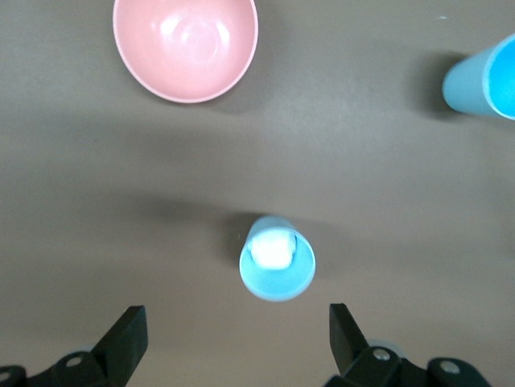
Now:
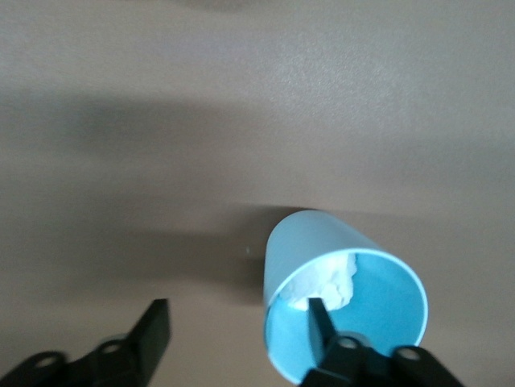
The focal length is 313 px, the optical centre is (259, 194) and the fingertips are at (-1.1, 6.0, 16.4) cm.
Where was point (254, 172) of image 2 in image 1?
[244, 188]
